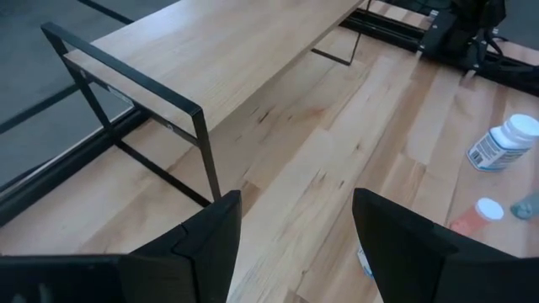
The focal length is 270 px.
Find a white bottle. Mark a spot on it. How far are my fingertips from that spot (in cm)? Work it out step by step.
Where the fingertips would meet: at (297, 201), depth ≈ 11.0 cm
White bottle: at (508, 140), depth ≈ 36.3 cm
Forward = object depth - fingertip depth = 36.3 - 11.0 = 25.3 cm
Right of the fingertips ≈ 30.8 cm
Down from the fingertips ≈ -3.8 cm
Straight-line distance = √(forward² + right² + down²) = √(25.3² + 30.8² + (-3.8)²) = 40.0 cm
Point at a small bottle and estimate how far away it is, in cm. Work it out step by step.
Location: (485, 213)
Edges: (469, 209), (483, 226)
Apparent span = √((483 - 469)² + (226 - 209)²) = 22 px
Actual span ≈ 2.4 cm
Depth = focal length × actual span / apparent span = 270 × 2.4 / 22 = 29.5 cm
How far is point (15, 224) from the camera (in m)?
0.327
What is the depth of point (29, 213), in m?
0.335
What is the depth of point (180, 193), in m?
0.363
